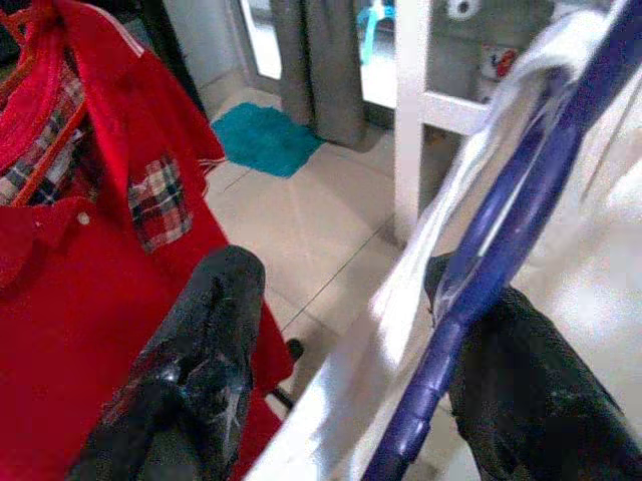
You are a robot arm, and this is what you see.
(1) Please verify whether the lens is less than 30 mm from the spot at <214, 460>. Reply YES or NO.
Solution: NO
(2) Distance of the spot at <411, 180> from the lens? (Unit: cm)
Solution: Around 84.4 cm.
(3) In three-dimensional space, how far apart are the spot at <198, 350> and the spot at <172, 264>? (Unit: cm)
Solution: It comes to 40.2 cm.
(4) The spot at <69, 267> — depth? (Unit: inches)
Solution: 11.9 in.
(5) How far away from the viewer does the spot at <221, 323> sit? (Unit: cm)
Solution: Maybe 7.1 cm.
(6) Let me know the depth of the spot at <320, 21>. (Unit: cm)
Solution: Around 102.4 cm.
